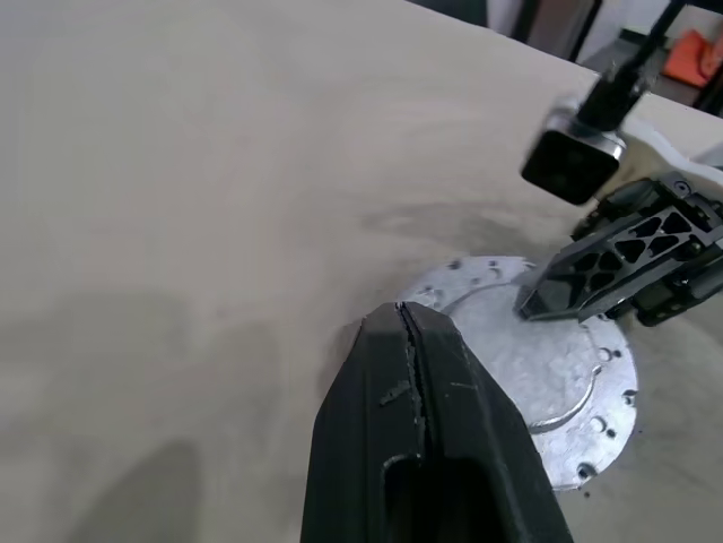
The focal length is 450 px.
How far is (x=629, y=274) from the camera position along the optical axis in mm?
162

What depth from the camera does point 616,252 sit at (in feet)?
0.538

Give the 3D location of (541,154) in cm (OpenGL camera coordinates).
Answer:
(7.8, 5.1, -19.1)

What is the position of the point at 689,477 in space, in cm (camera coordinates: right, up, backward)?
(13.4, -8.4, -17.9)

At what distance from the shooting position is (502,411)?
0.214 ft

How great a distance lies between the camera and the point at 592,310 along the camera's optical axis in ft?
0.556

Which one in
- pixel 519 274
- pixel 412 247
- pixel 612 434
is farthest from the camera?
pixel 412 247

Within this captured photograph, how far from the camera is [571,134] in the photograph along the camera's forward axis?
0.599 feet

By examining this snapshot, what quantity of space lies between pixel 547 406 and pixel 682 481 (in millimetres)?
83

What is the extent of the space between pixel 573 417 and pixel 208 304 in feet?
0.525

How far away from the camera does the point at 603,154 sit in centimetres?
18.0

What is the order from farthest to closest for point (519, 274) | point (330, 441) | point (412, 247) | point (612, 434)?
point (412, 247) → point (519, 274) → point (612, 434) → point (330, 441)

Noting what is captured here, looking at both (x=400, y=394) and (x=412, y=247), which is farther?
(x=412, y=247)

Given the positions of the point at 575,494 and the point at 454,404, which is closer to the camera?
the point at 454,404

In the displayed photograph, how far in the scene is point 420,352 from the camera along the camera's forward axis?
0.072 metres

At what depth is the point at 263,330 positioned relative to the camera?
20.5cm

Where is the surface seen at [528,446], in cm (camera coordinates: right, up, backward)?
(2.3, -2.4, -6.2)

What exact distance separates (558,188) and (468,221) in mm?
88

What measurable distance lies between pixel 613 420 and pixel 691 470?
2.57 inches

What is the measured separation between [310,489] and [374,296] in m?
0.170

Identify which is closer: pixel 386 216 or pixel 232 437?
pixel 232 437

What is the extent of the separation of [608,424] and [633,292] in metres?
0.050

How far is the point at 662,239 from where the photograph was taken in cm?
16.3
